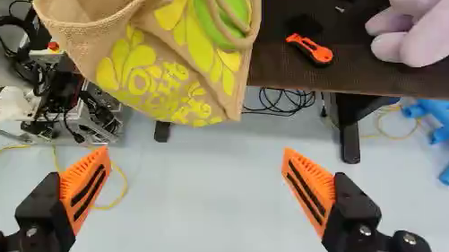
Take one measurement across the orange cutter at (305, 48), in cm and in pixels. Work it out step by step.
Physical span ≈ 10.7 cm
Endpoints: (286, 38), (331, 61)
Apparent span = sqrt((331 - 286)^2 + (61 - 38)^2) = 51 px
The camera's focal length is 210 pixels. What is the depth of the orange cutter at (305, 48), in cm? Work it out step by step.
Depth = focal length * physical span / apparent span = 210 * 10.7 / 51 = 44.1 cm
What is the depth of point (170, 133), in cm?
112.5
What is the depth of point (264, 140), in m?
1.05
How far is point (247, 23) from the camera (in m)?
0.44
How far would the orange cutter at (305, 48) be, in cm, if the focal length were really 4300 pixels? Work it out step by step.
Depth = focal length * physical span / apparent span = 4300 * 10.7 / 51 = 902.2 cm
